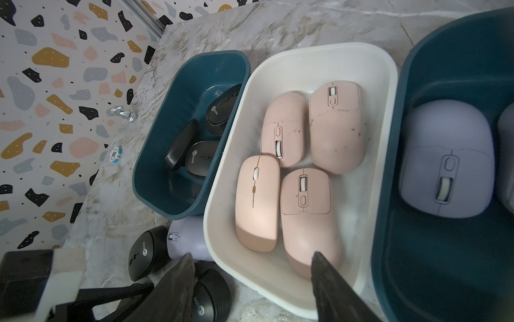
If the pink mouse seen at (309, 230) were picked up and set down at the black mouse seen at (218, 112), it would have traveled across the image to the left.
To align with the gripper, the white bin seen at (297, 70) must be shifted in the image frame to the left.
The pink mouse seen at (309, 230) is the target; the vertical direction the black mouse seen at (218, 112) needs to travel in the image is down.
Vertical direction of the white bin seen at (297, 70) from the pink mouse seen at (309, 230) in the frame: up
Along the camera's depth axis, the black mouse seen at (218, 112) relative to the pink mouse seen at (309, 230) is farther.
